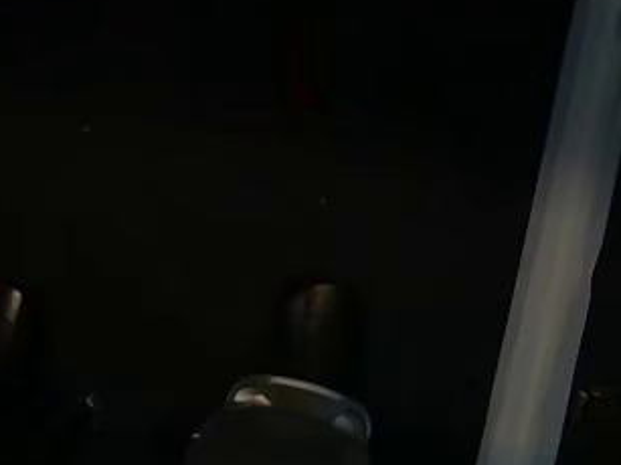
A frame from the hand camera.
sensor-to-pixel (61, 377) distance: 65.6 cm
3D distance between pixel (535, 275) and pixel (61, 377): 38.9 cm
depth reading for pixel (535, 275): 64.7 cm
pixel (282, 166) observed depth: 65.3 cm
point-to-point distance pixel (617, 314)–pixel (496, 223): 11.8 cm
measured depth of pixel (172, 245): 65.4 cm
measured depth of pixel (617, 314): 64.6 cm
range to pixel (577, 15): 65.0 cm
